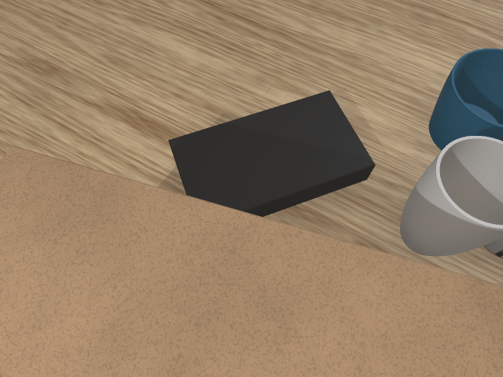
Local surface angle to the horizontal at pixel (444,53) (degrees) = 0 degrees
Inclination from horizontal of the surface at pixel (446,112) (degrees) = 83 degrees
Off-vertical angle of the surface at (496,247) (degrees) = 0 degrees
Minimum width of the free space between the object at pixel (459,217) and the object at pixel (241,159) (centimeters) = 3.7 cm
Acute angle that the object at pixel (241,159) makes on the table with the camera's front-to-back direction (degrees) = 70 degrees
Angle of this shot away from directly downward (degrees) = 26 degrees
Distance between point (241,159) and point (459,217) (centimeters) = 16.4 cm
